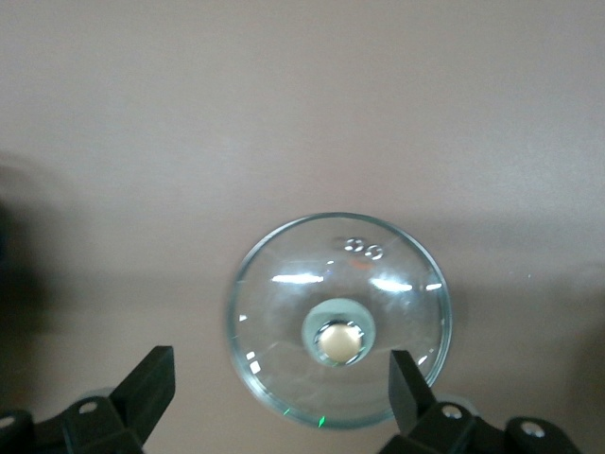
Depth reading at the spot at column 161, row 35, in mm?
377 mm
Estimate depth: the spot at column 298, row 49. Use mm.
374 mm
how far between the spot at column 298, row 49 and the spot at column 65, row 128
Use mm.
261 mm
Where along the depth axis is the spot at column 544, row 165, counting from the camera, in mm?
375 mm
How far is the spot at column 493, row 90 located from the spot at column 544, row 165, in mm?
93 mm
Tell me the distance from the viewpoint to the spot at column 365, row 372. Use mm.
402 mm
